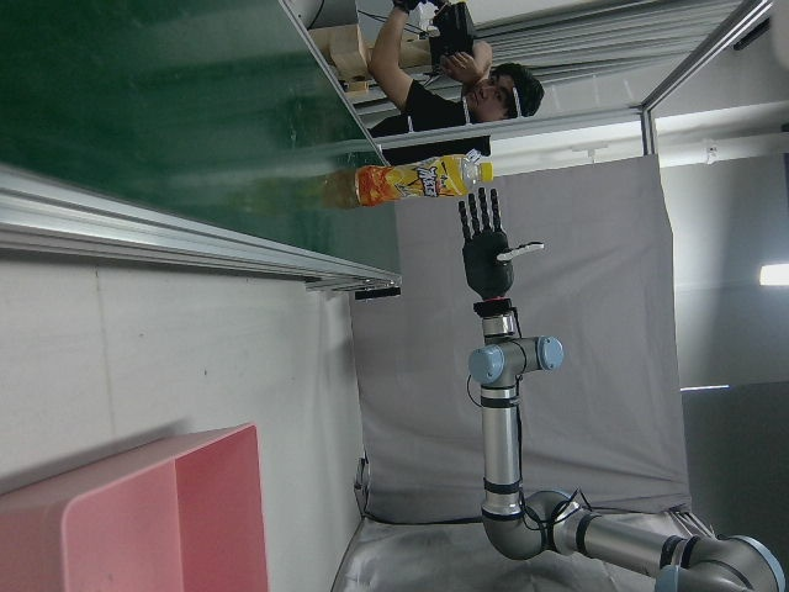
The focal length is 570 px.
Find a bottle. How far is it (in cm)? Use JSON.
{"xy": [450, 175], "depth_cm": 99.5}
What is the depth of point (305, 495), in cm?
113.1
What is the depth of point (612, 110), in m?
1.631
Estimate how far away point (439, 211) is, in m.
1.669
